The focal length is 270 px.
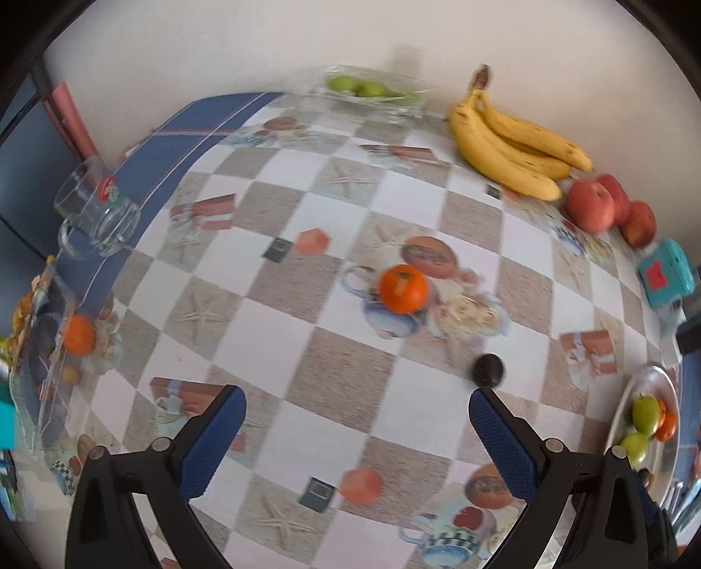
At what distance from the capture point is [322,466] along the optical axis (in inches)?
6.44

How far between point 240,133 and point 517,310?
41.5 centimetres

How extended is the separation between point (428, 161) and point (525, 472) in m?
0.314

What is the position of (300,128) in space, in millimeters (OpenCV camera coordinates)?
(-75, -248, 305)

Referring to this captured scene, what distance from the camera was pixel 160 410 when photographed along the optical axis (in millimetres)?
172

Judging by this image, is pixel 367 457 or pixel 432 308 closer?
pixel 367 457

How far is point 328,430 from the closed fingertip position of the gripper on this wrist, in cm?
6.9

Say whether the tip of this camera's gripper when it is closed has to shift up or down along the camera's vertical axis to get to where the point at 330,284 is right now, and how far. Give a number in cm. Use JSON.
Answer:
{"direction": "up", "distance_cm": 5.4}

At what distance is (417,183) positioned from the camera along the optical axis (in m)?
0.258

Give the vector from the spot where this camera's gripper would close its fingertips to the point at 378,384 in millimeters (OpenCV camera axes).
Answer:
(17, 20, 57)

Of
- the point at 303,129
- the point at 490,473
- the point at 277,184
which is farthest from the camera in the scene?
the point at 303,129

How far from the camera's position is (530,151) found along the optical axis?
0.852ft

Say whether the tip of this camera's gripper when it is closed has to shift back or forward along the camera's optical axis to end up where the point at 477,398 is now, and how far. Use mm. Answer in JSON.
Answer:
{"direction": "back", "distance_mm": 31}

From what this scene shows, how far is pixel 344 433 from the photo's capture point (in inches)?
6.83

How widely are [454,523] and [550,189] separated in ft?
1.164

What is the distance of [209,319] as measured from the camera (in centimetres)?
20.4

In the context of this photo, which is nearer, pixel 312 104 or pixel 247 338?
pixel 247 338

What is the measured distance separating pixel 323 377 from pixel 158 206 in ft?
0.979

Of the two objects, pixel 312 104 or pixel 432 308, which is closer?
pixel 432 308

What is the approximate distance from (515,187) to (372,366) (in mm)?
260

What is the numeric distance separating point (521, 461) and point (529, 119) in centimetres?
44.4

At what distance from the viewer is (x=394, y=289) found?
18.4cm

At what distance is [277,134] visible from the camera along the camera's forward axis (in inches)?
11.74

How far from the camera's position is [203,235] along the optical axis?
0.773ft

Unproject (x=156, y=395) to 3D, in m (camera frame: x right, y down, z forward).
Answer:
(-0.171, 0.075, 0.176)

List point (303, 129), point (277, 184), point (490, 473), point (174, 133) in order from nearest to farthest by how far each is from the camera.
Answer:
1. point (490, 473)
2. point (277, 184)
3. point (303, 129)
4. point (174, 133)

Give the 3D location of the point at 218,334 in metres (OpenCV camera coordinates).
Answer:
(-0.111, 0.021, 0.199)
